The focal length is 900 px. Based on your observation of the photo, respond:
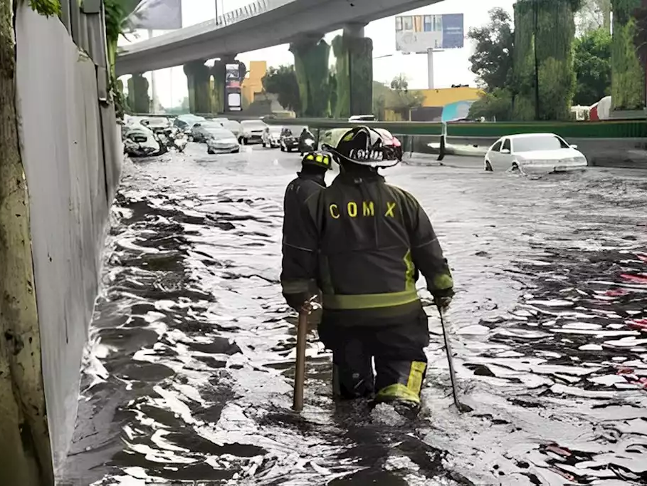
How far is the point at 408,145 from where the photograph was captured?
1512 inches

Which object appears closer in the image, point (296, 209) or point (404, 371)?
point (404, 371)

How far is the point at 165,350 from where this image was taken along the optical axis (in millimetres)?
7100

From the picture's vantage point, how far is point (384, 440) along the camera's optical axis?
4.93m

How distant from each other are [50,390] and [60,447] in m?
0.44

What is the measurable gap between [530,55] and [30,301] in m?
37.0

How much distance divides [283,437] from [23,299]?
1.86 m

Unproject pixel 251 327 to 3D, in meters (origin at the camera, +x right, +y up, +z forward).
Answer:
(-0.64, -0.75, 8.05)

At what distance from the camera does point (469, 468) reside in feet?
14.9

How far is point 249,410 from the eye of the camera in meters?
5.58

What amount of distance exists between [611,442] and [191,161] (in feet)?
111

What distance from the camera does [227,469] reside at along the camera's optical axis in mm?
4560

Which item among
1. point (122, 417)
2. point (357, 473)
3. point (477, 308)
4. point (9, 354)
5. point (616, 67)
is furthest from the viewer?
point (616, 67)

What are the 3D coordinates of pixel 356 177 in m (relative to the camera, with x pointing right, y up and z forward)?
(0.19, 0.38, 5.19)

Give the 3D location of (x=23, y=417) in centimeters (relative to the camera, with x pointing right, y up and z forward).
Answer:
(-127, -73, 378)

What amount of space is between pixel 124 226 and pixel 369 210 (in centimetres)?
1088

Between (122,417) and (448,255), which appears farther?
(448,255)

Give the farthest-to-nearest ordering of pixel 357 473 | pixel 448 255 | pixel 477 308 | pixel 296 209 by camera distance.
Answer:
pixel 448 255, pixel 477 308, pixel 296 209, pixel 357 473

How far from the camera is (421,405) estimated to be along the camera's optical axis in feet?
17.8

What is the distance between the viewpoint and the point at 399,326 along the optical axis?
509cm

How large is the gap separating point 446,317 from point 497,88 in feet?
135

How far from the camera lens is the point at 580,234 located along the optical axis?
14.1 meters

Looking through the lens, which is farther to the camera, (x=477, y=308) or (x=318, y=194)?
(x=477, y=308)
